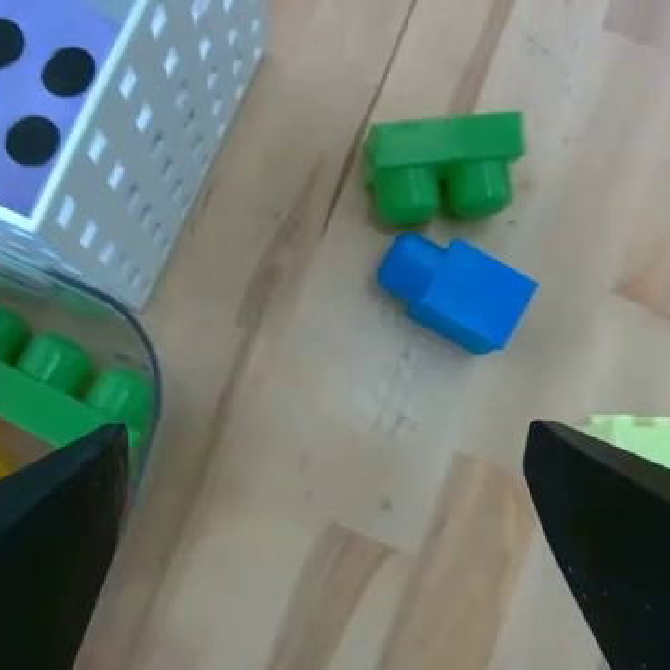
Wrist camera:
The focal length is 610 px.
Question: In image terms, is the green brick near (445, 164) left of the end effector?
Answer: No

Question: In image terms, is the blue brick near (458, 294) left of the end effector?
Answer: No

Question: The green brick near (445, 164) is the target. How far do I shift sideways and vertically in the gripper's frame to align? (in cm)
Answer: Right by 5.9 centimeters, then up by 3.9 centimeters

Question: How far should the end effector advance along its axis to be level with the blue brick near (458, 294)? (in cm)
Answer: ~13.5 centimeters

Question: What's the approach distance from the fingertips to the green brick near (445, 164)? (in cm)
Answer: ~16.4 centimeters

